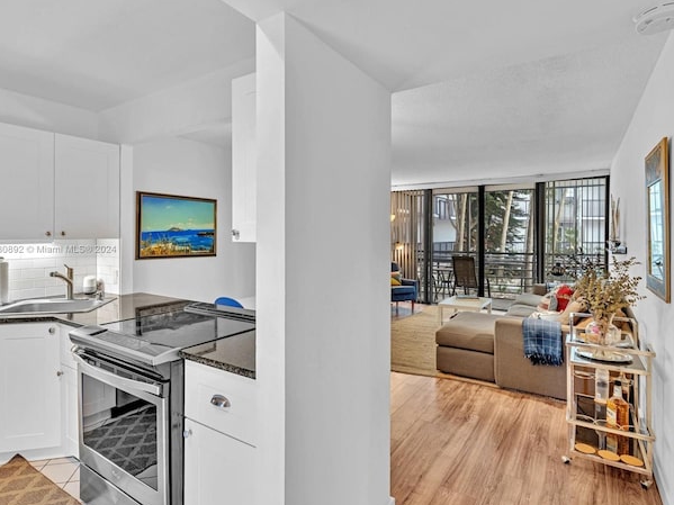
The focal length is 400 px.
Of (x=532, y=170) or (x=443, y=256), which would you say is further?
(x=443, y=256)

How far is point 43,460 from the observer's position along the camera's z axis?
2462 millimetres

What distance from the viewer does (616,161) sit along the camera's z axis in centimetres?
514

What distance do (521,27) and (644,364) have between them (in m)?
2.14

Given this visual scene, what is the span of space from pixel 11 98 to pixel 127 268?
1442 mm

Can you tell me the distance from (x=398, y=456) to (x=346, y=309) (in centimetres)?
148

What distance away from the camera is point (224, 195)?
15.9 feet

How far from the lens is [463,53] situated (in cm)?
158

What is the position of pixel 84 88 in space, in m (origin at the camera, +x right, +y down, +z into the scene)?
(-1.76, -1.15, 2.74)

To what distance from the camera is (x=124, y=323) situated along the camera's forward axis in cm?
230

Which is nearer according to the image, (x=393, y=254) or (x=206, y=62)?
(x=206, y=62)

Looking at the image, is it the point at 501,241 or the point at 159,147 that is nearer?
the point at 159,147

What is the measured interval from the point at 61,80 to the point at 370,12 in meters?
2.37

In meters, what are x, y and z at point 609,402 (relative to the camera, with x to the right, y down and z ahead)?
(1.68, 0.92, 2.48)

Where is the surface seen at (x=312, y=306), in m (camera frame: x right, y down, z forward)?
(-0.09, 0.19, 1.43)

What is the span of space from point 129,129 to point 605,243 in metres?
6.41

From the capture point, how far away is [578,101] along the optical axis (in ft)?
10.5

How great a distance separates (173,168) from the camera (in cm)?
421

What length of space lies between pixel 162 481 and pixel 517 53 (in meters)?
2.30

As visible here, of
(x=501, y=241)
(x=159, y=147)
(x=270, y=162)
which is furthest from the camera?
(x=501, y=241)

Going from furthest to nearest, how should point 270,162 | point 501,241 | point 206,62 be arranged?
1. point 501,241
2. point 206,62
3. point 270,162

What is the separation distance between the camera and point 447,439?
2.81 meters

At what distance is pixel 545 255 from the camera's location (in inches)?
288
